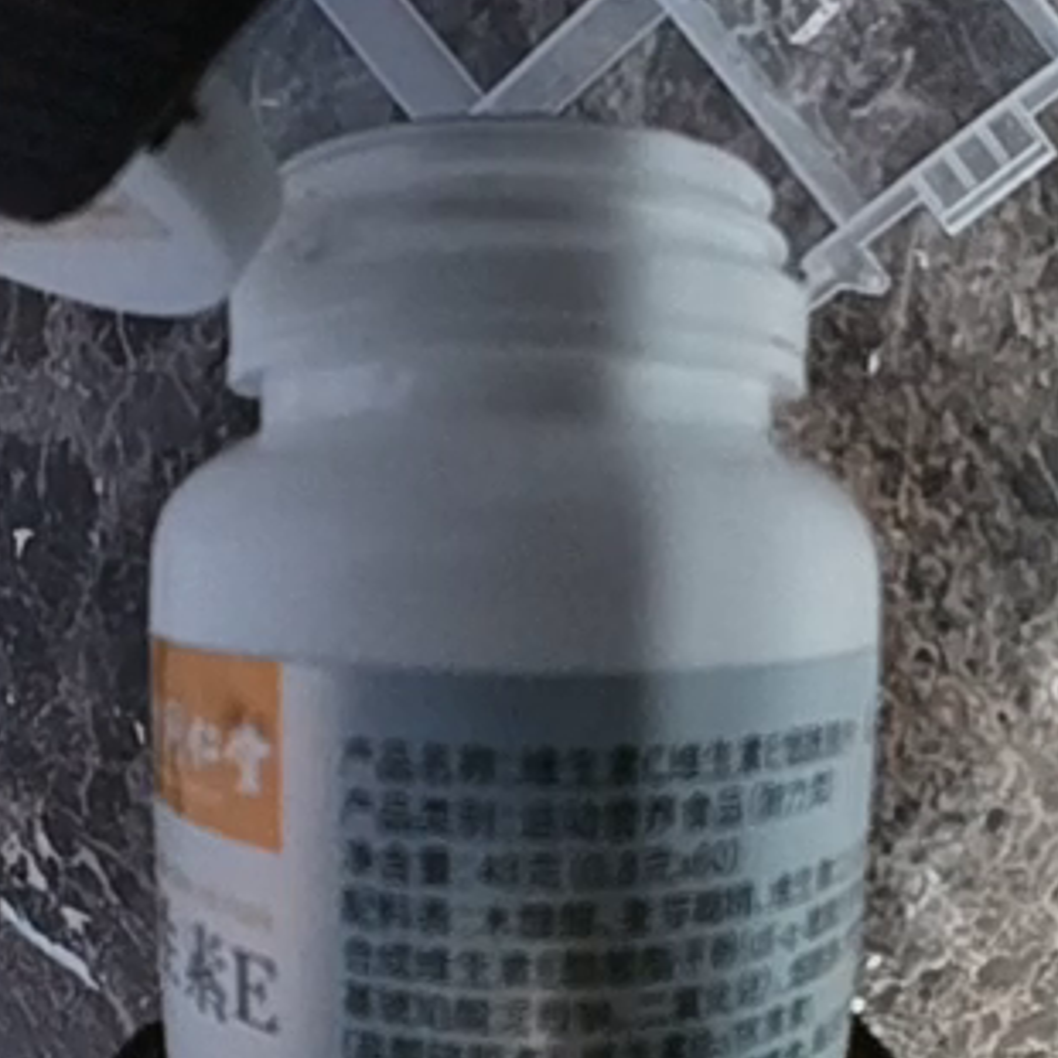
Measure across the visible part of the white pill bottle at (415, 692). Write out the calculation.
Physical span ≈ 4.2 cm
Endpoints: (158, 692), (875, 692)
Span in pixels = 875 - 158 = 717 px
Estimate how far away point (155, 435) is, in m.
0.157
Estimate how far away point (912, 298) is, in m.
0.110
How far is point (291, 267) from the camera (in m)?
0.066
